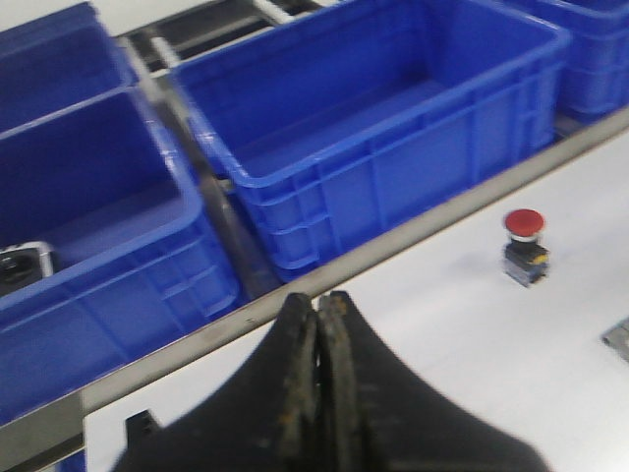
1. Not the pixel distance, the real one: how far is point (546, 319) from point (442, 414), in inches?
18.4 inches
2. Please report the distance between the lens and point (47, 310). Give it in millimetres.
442 millimetres
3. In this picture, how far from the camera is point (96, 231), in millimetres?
713 millimetres
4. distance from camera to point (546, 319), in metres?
0.479 metres
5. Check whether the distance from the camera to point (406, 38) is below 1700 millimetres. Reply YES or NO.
YES
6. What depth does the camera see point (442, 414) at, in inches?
2.7 inches
